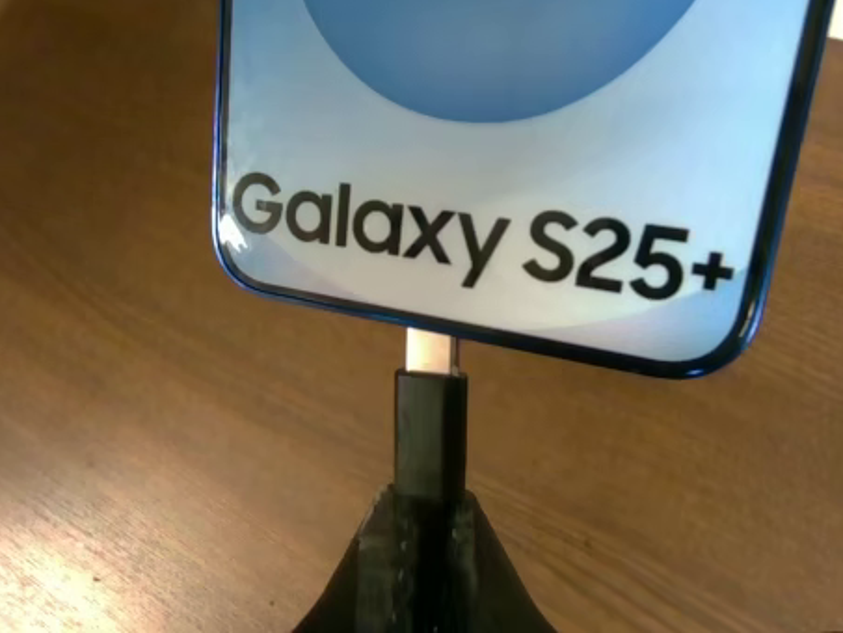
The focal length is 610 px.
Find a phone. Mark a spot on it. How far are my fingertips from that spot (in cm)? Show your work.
Where the fingertips would meet: pixel (436, 518), depth ≈ 9.5 cm
Phone: pixel (510, 127), depth ≈ 7.2 cm
Forward = object depth - fingertip depth = 7.2 - 9.5 = -2.3 cm
Right of the fingertips ≈ 0.9 cm
Down from the fingertips ≈ -5.5 cm
Straight-line distance = √(forward² + right² + down²) = √((-2.3)² + 0.9² + (-5.5)²) = 6.0 cm
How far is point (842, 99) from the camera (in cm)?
41.2
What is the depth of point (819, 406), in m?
0.352
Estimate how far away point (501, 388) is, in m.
0.400
